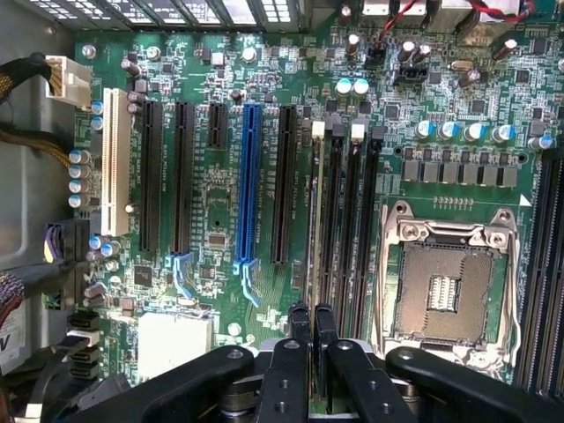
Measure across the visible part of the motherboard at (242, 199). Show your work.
Physical span ≈ 27.2 cm
Edge pixels: (70, 200), (537, 199)
Span in pixels = sqrt((537 - 70)^2 + (200 - 199)^2) = 467 px
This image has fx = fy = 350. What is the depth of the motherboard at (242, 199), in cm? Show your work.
Distance = focal length * physical span / span in pixels = 350 * 27.2 / 467 = 20.4 cm
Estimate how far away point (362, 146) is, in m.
0.20
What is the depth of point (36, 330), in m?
0.21
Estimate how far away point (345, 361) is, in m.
0.10
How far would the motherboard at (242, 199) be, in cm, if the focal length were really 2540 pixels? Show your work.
Distance = focal length * physical span / span in pixels = 2540 * 27.2 / 467 = 147.9 cm
